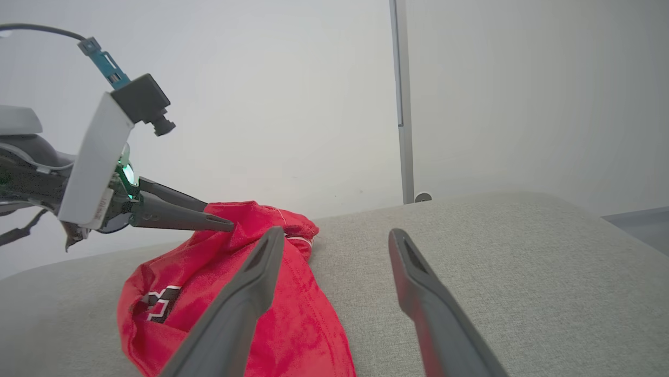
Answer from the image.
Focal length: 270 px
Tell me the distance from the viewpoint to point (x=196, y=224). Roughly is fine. 0.27 metres
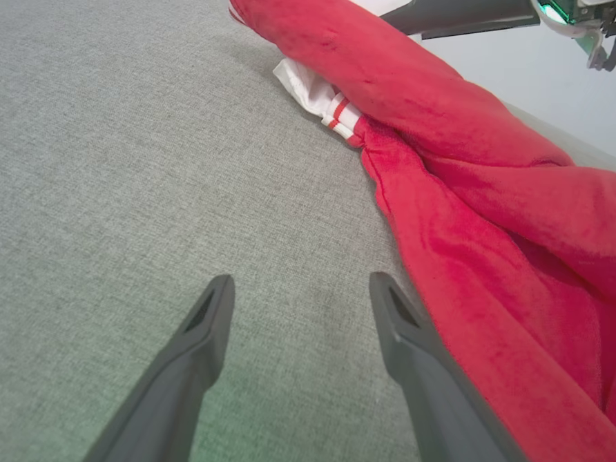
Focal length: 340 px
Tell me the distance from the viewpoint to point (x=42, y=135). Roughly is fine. 0.16 metres
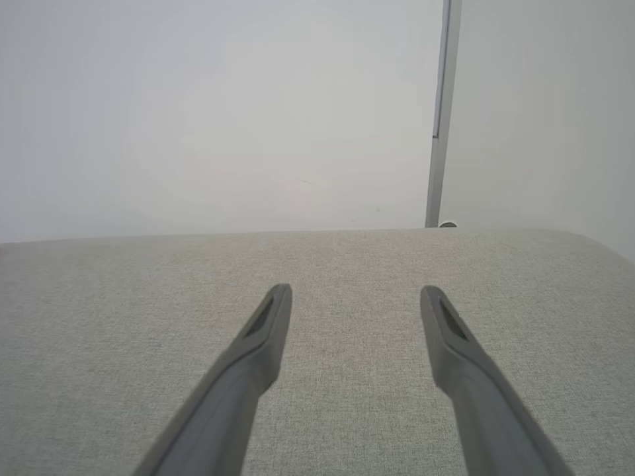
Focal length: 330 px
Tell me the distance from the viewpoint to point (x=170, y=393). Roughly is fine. 0.24 metres
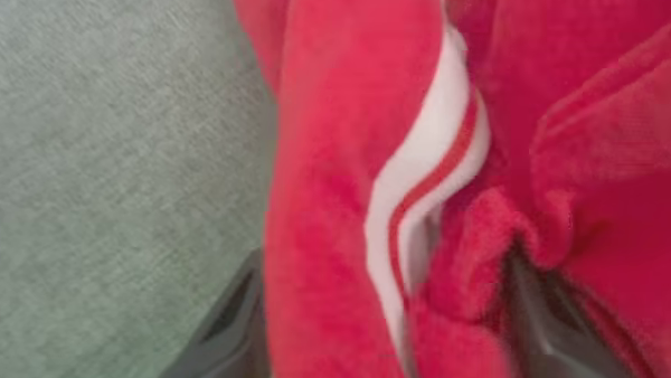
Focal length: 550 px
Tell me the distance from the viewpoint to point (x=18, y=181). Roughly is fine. 0.14 metres
